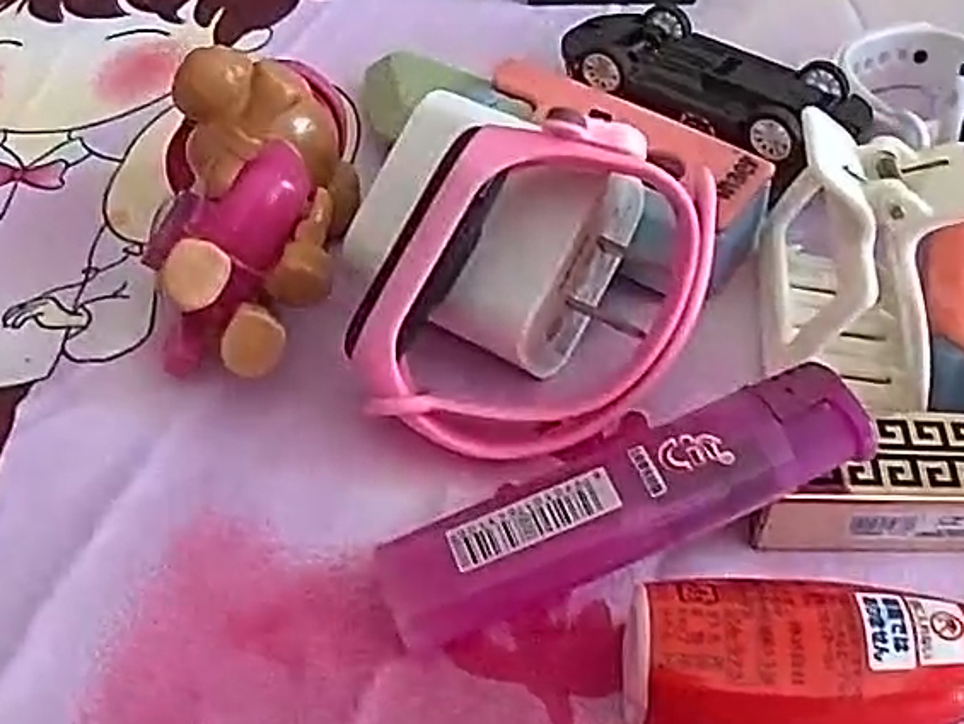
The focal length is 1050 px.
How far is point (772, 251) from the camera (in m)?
0.207
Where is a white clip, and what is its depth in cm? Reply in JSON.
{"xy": [857, 250], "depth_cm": 17.3}
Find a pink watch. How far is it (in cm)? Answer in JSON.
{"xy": [541, 277], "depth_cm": 18.0}
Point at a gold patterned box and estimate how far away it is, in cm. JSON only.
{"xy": [961, 482], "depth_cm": 16.6}
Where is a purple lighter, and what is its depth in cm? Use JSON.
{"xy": [628, 506], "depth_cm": 15.7}
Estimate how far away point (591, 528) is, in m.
0.157
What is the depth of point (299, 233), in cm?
18.6
